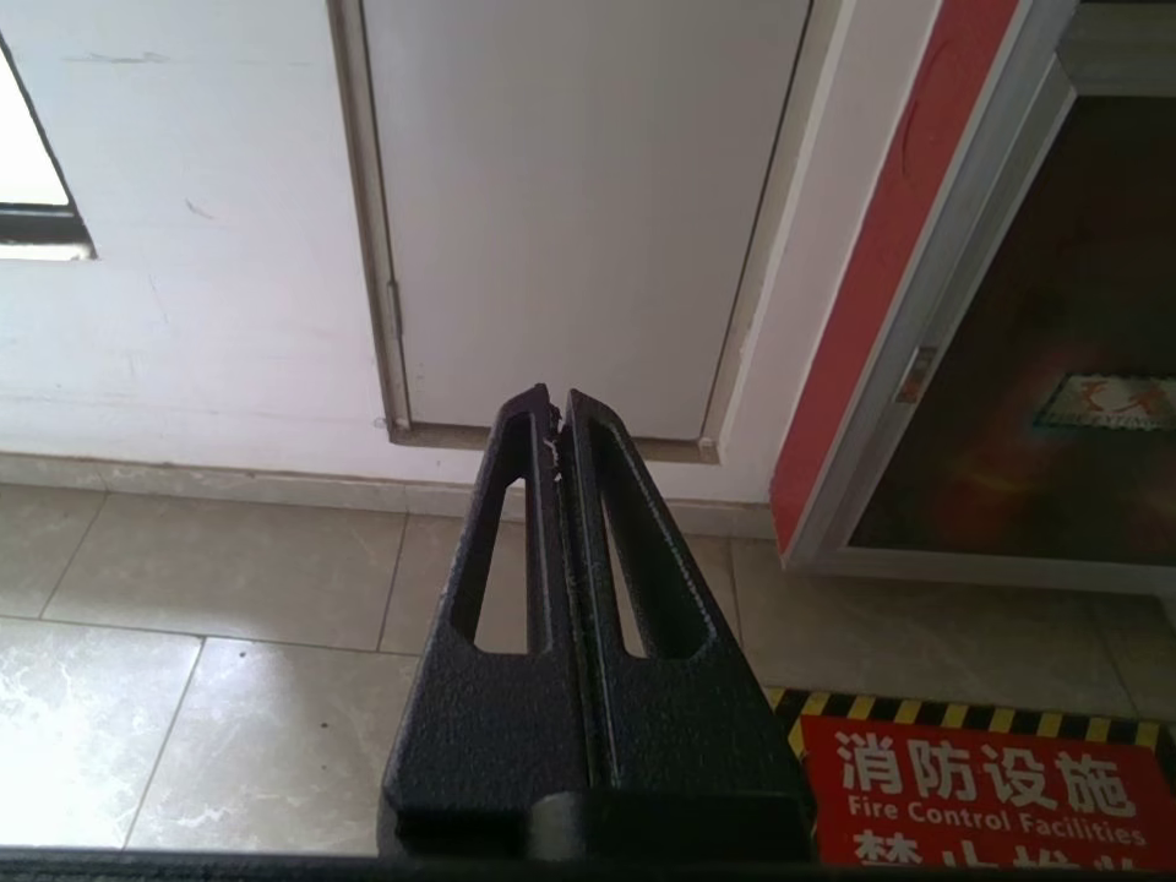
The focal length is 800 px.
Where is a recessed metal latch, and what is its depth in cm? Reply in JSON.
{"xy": [921, 359], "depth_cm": 92.4}
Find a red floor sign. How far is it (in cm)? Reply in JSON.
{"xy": [938, 798], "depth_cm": 113.3}
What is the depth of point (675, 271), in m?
1.120
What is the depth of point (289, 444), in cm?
141.3
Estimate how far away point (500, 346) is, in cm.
125.0
